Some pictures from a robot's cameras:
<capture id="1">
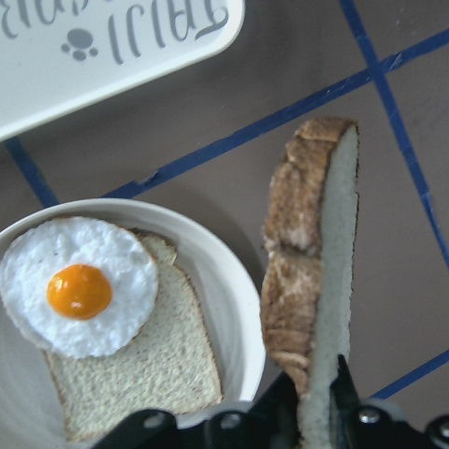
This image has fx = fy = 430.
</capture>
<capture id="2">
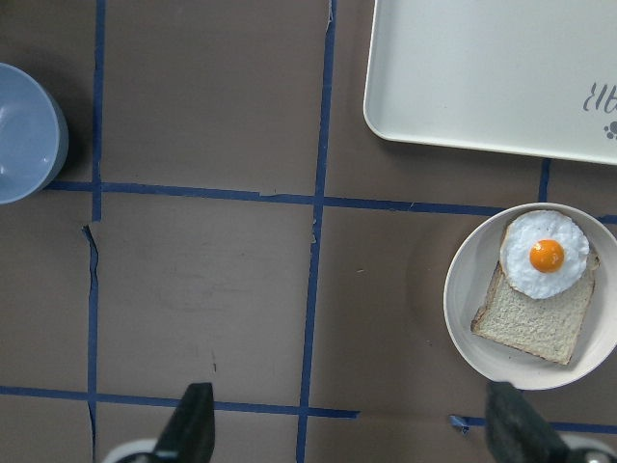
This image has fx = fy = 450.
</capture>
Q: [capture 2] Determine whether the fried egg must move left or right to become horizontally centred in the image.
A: left
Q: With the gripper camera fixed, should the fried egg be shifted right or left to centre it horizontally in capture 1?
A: right
